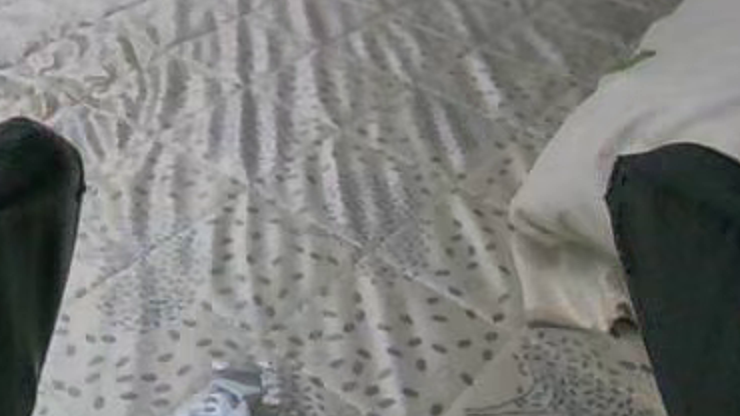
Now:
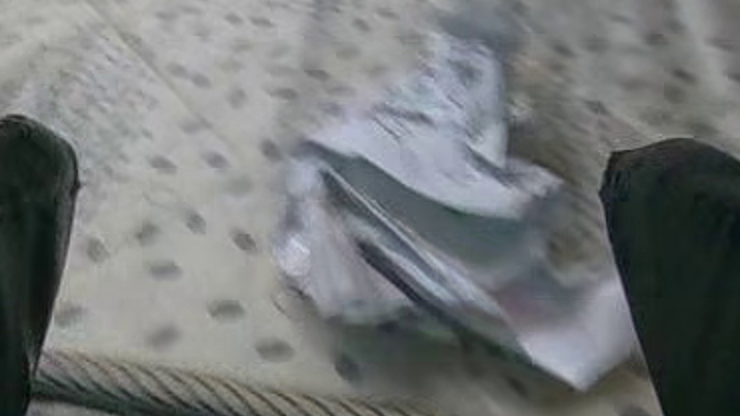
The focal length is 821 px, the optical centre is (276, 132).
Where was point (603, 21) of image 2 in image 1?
[320, 316]
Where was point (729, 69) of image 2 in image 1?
[388, 345]
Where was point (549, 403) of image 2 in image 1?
out of view
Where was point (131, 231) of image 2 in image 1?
out of view
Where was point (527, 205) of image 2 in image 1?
out of view
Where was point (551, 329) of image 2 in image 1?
out of view
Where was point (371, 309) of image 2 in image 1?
out of view
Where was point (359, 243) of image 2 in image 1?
out of view
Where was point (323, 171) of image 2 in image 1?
out of view
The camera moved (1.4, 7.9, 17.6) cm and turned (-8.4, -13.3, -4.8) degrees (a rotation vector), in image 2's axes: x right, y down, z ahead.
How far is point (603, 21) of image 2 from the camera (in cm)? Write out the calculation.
In image 1: (320, 316)
Lens distortion: small
Corrected for the turn = (320, 316) rotated by (8.4, 13.3, 4.8) degrees = (503, 208)
Parallax in y = 208 - 21 = 187 px
Pixels from centre = 208 - 132 = 76 px
Depth = (focal length · move down - pixels from centre · move ahead) / parallax = (821 · 7.9 - 76 · 17.6) / 187 = (6485.9 - 1337.6) / 187 = 5148.3 / 187 = 27.5 cm
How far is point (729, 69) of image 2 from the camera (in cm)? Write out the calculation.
In image 1: (388, 345)
Lens distortion: small
Corrected for the turn = (388, 345) rotated by (8.4, 13.3, 4.8) degrees = (572, 245)
Parallax in y = 245 - 69 = 176 px
Pixels from centre = 245 - 132 = 113 px
Depth = (focal length · move down - pixels from centre · move ahead) / parallax = (821 · 7.9 - 113 · 17.6) / 176 = (6485.9 - 1988.8) / 176 = 4497.1 / 176 = 25.6 cm
